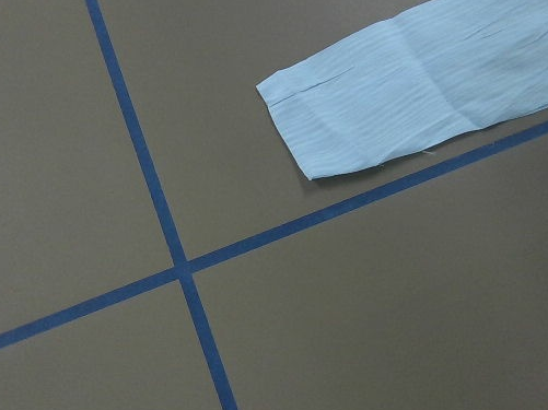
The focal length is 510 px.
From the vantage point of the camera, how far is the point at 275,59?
0.43 metres

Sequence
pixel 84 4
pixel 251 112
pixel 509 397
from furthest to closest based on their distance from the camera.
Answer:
1. pixel 84 4
2. pixel 251 112
3. pixel 509 397

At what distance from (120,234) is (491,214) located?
0.29 m

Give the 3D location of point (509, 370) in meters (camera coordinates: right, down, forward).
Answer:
(0.168, 0.118, 0.362)

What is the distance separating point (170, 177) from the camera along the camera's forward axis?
40.7cm

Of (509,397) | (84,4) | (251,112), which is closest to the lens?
(509,397)

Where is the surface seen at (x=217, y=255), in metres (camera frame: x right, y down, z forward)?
(-0.043, 0.038, 0.390)

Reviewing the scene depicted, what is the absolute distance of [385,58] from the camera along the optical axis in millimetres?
430

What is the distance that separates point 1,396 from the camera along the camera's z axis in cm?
36.5

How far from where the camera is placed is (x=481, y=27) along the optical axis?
43.8cm

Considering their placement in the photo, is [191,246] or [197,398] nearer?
[197,398]

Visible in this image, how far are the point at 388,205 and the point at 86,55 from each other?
285mm

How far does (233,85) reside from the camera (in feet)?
1.41

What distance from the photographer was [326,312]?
14.82 inches

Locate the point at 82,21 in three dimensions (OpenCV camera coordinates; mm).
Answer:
(-168, -162, 449)

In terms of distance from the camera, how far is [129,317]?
37.8cm

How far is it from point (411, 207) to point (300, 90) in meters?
0.13

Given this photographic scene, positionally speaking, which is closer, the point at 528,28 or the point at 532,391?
the point at 532,391

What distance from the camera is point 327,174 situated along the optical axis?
40.0 cm

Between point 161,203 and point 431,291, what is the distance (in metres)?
0.22

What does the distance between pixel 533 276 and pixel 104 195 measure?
0.34 m

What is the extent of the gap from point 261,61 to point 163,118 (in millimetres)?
97
